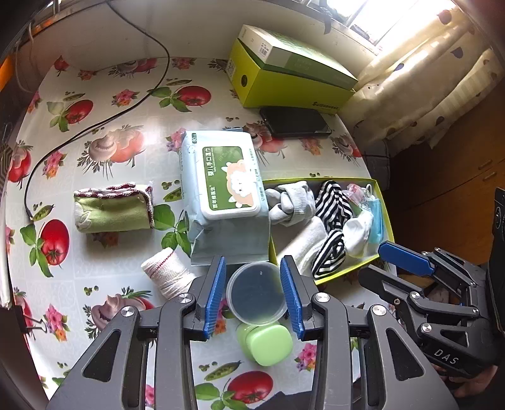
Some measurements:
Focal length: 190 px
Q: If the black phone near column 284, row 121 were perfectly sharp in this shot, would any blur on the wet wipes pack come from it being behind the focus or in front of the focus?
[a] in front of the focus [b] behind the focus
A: [a]
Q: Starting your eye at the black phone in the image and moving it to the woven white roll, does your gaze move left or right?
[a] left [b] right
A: [a]
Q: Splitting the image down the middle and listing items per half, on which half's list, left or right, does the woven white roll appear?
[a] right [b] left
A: [b]
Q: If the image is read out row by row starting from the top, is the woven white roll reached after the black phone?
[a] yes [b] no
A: [a]
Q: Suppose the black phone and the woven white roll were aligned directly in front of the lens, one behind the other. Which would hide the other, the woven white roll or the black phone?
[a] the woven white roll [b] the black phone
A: [a]
